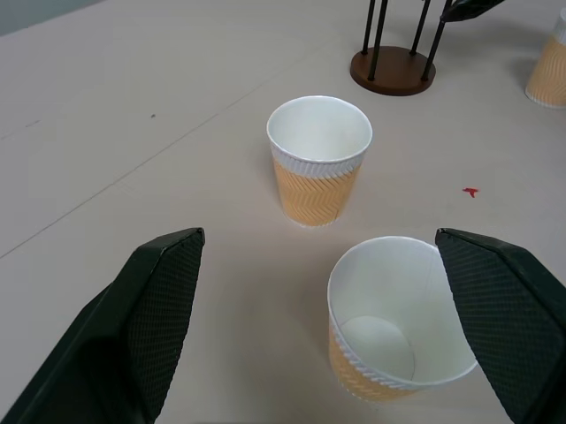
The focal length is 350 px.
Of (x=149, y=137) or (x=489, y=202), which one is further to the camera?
(x=149, y=137)

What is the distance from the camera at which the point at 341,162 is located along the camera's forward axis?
22.4 centimetres

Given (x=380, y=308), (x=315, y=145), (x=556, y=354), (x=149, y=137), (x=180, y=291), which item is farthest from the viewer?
(x=149, y=137)

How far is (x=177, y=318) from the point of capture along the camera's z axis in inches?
3.17

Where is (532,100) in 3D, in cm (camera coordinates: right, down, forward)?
(28.9, -13.1, 39.7)

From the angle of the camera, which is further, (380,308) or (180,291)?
(380,308)

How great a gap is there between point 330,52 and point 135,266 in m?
0.478

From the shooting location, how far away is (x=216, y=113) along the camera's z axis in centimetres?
40.4

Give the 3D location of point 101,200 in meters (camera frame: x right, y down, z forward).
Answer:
(-0.171, -0.013, 0.326)

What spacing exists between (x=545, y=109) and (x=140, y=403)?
48.2cm

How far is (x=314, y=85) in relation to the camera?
431 mm

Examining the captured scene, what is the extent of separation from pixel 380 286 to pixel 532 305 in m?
0.141

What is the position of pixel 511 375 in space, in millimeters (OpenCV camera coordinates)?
(47, 33, 70)

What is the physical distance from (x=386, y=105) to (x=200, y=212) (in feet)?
0.803

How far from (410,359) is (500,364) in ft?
0.529

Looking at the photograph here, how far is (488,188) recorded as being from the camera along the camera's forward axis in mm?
313

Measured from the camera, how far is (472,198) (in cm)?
30.7

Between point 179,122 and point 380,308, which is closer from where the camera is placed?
point 380,308

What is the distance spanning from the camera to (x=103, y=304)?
0.063 m

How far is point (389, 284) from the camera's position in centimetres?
19.9

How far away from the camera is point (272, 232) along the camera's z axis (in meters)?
0.295

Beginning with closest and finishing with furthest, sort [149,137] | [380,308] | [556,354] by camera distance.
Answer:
[556,354] < [380,308] < [149,137]

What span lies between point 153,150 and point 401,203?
0.255 metres
